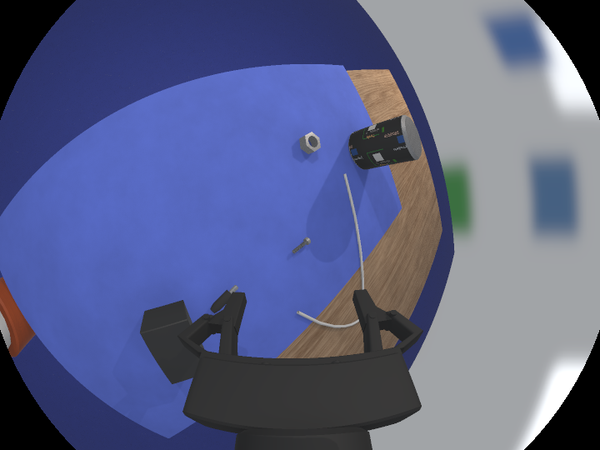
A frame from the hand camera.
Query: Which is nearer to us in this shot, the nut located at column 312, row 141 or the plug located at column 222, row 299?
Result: plug
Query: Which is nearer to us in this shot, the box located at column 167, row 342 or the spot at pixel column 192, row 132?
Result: box located at column 167, row 342
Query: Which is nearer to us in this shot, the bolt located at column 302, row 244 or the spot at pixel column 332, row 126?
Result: bolt located at column 302, row 244
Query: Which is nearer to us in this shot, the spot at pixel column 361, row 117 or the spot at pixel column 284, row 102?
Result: spot at pixel column 284, row 102
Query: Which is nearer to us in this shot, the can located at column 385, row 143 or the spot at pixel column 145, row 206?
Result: spot at pixel column 145, row 206
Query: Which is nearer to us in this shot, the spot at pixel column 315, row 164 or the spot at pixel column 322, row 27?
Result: spot at pixel column 315, row 164
